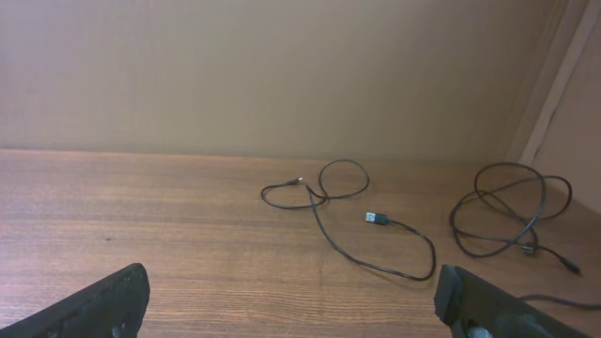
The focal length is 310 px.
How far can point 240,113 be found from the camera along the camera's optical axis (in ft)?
1.97

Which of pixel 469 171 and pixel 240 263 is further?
pixel 469 171

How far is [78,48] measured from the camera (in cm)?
53.7

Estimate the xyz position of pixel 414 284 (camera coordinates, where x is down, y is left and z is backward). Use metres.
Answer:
(0.131, -0.131, -0.340)

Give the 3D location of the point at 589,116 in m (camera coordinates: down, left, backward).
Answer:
(-0.089, -0.506, -0.524)

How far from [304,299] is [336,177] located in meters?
0.28

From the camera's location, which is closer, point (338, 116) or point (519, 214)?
point (519, 214)

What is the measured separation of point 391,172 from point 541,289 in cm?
30.3

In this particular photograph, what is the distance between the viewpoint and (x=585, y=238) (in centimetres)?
43.5

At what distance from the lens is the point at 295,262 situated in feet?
1.19

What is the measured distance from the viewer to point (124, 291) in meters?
0.08

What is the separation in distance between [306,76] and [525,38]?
1.332 feet

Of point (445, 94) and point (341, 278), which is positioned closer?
point (341, 278)

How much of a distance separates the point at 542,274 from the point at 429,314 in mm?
174

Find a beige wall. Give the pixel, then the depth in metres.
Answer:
(283,75), 0.572 metres

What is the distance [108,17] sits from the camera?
518 mm

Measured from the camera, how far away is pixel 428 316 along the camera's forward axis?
30.2 centimetres

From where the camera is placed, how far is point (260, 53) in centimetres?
55.4
